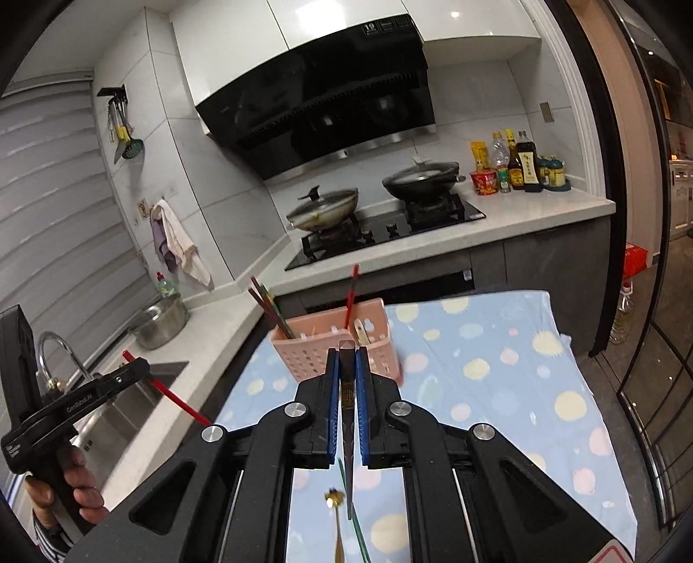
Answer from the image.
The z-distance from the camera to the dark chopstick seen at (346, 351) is 11.6 cm.
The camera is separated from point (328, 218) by 99.4 cm.
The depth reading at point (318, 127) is 102.5 cm.
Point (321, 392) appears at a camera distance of 8.9 cm.
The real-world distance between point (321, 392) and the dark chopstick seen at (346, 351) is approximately 3.0 cm.
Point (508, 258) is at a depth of 75.7 cm.
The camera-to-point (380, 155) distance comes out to 118.2 cm.
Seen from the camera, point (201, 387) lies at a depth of 52.5 cm.
